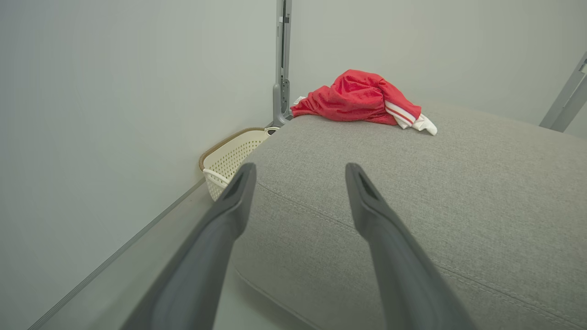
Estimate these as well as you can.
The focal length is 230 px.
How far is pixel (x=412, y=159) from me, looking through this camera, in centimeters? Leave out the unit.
32.5
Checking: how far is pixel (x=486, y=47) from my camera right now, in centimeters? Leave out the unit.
67.2
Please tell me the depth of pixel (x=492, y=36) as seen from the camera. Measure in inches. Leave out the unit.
25.7
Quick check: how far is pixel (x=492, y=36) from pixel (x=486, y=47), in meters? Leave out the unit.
0.033
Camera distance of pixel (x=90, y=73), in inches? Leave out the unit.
13.7
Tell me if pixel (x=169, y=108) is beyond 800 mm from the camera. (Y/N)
N.
